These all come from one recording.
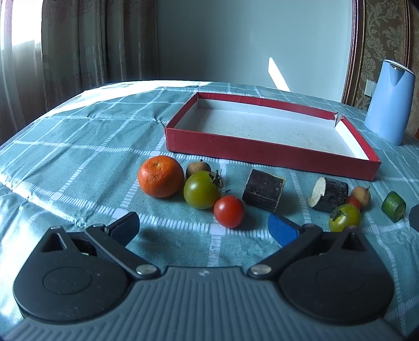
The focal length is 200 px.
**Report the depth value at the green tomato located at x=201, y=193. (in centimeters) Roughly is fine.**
16 cm

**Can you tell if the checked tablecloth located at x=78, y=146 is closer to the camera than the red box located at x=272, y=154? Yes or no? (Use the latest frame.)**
no

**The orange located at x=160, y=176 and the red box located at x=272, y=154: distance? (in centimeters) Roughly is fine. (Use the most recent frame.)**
13 cm

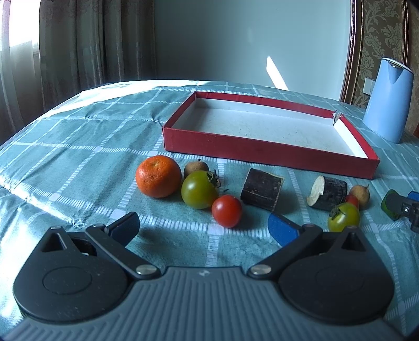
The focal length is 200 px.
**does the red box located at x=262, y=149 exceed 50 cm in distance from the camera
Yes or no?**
no

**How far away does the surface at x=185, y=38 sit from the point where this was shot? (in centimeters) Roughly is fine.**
105 cm

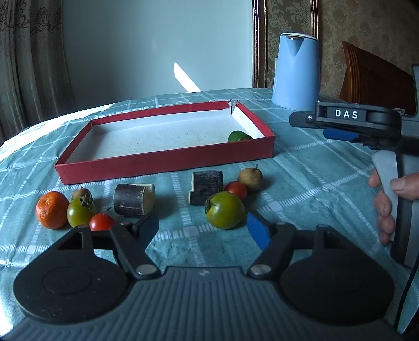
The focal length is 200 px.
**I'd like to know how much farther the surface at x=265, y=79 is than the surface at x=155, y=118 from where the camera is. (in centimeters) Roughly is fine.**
59 cm

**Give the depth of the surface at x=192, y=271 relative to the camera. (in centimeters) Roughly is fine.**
6 cm

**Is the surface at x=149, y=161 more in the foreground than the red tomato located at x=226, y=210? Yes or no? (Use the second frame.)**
no

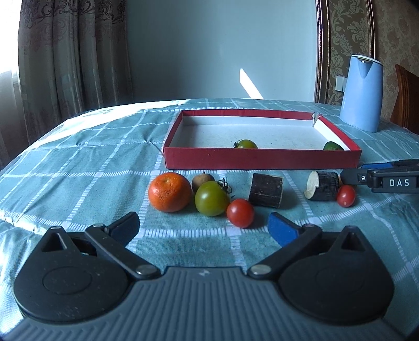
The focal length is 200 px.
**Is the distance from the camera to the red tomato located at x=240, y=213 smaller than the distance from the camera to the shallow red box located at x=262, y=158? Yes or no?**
yes

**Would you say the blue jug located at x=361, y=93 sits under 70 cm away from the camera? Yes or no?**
yes

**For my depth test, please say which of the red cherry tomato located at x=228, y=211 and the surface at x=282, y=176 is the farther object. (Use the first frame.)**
the surface at x=282, y=176

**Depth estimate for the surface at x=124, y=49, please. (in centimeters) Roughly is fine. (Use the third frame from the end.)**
97 cm

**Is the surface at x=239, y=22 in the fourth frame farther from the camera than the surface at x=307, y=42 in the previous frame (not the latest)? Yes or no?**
yes

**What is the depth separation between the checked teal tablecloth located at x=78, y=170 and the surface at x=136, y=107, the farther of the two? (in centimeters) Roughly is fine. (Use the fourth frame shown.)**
33 cm

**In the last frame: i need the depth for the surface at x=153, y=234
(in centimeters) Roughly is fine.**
17 cm

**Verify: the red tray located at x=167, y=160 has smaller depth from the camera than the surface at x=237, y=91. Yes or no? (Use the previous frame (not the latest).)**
yes

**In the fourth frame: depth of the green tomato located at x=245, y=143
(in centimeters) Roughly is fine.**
26 cm

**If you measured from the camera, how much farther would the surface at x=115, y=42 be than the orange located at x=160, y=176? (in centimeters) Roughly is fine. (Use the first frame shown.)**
64 cm

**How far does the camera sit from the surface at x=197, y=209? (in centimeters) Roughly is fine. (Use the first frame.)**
18 cm

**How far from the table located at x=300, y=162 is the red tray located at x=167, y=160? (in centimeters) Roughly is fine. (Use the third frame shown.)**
19 cm

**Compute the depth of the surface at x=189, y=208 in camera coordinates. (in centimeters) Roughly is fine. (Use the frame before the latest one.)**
20 cm

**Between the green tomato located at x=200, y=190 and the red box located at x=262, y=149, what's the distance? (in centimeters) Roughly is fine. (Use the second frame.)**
10 cm

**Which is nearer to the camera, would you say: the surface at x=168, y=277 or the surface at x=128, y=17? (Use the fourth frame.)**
the surface at x=168, y=277

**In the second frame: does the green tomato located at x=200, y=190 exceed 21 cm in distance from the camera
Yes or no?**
no

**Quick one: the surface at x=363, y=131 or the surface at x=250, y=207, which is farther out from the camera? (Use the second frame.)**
the surface at x=363, y=131

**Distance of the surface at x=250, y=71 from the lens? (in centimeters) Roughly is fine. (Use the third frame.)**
103 cm

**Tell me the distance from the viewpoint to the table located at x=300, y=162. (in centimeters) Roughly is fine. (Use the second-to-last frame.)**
26 cm

